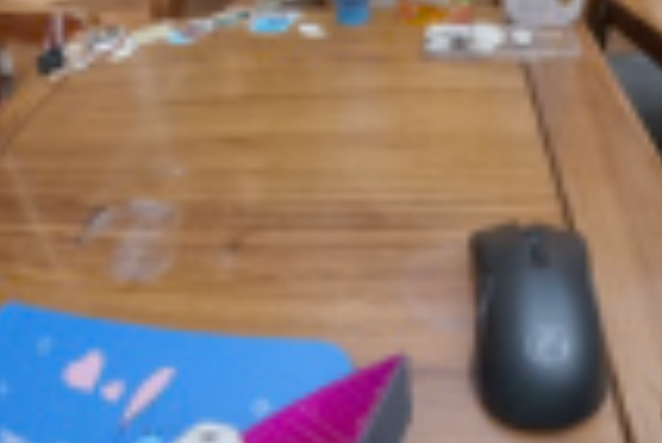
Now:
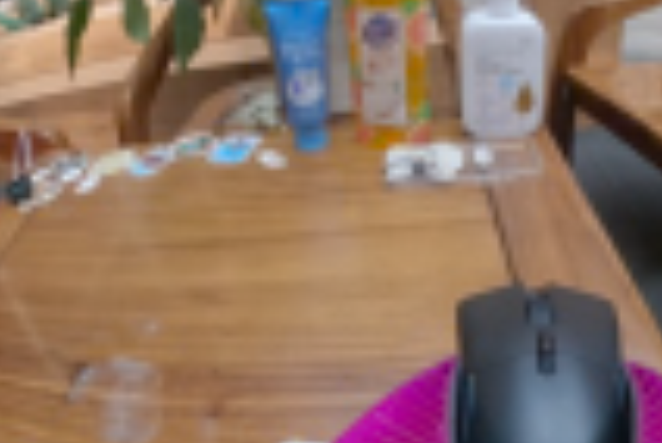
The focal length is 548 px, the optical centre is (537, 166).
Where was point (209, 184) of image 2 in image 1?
[247, 49]
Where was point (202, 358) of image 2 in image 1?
[227, 198]
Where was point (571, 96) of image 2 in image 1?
[607, 13]
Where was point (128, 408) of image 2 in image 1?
[142, 246]
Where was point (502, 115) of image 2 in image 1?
[544, 2]
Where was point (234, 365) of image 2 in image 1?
[259, 203]
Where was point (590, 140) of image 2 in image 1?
[620, 61]
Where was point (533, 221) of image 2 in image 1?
[567, 97]
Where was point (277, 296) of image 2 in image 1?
[310, 144]
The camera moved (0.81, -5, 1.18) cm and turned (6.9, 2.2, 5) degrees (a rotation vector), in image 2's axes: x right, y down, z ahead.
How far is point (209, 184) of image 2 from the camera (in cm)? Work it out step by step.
Match in image 1: (247, 49)
Lens distortion: too large to triangulate
Estimated depth ≈ 47.6 cm
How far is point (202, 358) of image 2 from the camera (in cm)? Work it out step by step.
Match in image 1: (227, 198)
Lens distortion: too large to triangulate
Estimated depth ≈ 29.3 cm
